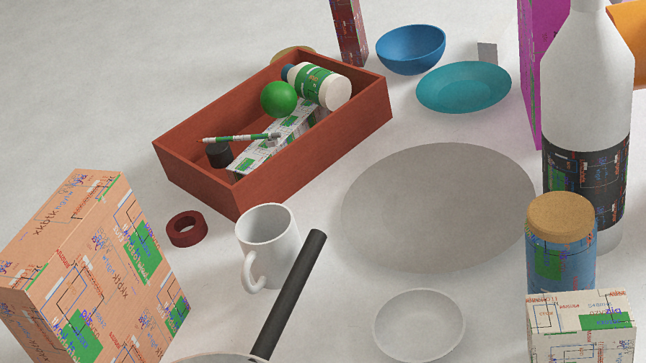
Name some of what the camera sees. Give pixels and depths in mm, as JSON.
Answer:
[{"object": "ball", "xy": [278, 99], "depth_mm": 1061}, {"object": "bowl", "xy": [419, 325], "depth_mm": 787}, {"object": "plate", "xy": [463, 87], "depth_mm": 1122}]

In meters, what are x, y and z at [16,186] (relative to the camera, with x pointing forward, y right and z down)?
(1.184, -0.507, 0.009)

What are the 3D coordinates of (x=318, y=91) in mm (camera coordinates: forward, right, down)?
(1062, -7, -134)

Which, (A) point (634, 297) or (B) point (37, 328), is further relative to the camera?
(A) point (634, 297)

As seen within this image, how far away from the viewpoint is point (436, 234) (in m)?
0.889

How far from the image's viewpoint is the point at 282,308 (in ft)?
2.563

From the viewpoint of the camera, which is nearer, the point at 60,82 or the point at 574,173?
the point at 574,173

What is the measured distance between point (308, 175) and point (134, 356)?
0.362 meters

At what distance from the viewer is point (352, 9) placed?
3.859ft

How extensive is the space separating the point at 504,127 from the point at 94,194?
58.7cm

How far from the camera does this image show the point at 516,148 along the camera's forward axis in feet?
3.243

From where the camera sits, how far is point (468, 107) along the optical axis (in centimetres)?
107.9

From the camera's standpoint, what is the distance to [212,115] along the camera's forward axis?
1.114m

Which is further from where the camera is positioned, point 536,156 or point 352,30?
point 352,30

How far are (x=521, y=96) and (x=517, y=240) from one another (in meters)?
0.306

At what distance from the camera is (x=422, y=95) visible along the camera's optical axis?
1.108 m

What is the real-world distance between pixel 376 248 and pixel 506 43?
1.557ft

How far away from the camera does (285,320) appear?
779 mm
